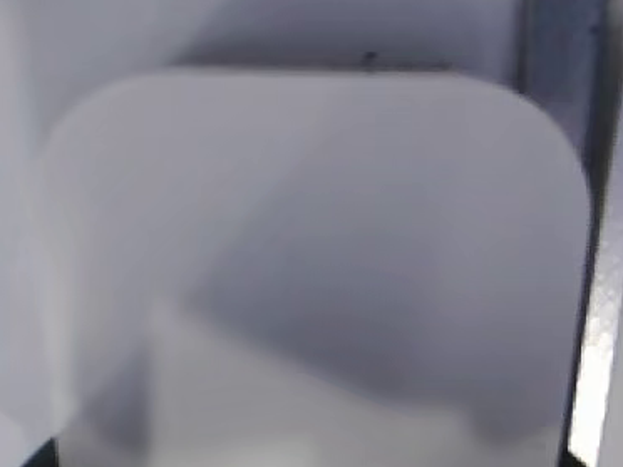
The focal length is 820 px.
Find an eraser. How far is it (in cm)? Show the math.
Pixel: (314, 399)
Endpoints: (77, 408), (565, 408)
Size in pixels = 565 - 77 = 488 px
Actual size ≈ 5.9 cm
Distance = focal length · actual size / size in pixels = 820 · 5.9 / 488 = 9.9 cm
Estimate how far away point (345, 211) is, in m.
0.093
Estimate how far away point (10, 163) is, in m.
0.122
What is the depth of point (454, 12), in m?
0.109
